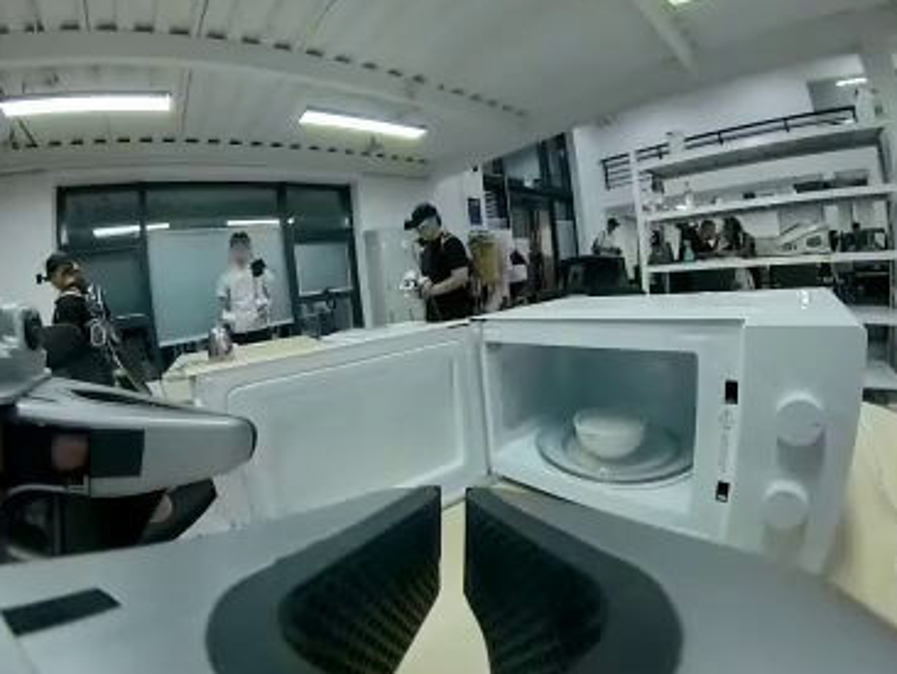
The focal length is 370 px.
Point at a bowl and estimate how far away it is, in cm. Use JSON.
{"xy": [606, 435], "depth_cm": 45.1}
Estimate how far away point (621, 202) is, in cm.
504.1
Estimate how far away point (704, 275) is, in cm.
290.1
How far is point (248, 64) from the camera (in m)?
2.072
